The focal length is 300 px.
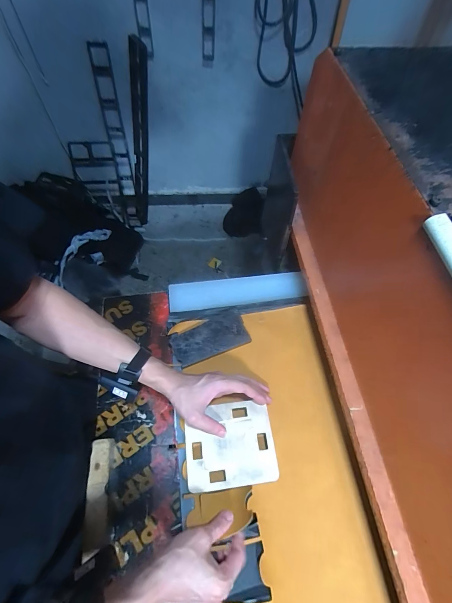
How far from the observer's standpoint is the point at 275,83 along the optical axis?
4.705 feet

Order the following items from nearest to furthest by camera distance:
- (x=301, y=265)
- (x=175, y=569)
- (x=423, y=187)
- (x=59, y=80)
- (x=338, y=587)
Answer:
(x=423, y=187)
(x=175, y=569)
(x=338, y=587)
(x=301, y=265)
(x=59, y=80)

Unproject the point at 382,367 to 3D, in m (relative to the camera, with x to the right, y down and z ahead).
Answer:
(0.226, 0.095, 0.428)

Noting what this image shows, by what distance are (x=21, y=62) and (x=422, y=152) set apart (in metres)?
1.638

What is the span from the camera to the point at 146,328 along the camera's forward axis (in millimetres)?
639

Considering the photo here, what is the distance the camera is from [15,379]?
11.73 inches

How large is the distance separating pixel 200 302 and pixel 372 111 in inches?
17.45

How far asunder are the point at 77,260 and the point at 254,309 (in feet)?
4.195

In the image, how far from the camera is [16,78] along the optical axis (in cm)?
128.9

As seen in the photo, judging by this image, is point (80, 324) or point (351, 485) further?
point (351, 485)

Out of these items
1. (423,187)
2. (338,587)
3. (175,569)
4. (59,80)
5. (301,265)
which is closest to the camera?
(423,187)

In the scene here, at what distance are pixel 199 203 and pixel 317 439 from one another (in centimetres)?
176.5

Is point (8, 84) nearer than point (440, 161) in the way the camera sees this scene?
No

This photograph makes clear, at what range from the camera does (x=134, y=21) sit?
112.8 centimetres

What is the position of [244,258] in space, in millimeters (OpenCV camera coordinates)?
(120, -275, 1888)

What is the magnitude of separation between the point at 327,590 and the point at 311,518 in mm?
83

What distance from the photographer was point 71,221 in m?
1.841

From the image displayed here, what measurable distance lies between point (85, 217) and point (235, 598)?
193.7 centimetres

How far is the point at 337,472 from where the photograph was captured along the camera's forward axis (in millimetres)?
507

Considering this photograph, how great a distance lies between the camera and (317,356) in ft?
1.944

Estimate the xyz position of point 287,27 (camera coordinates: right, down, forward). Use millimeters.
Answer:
(233, -1044, 1126)

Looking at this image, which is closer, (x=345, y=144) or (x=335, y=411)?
(x=345, y=144)

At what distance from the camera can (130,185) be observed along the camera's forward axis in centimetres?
176.1
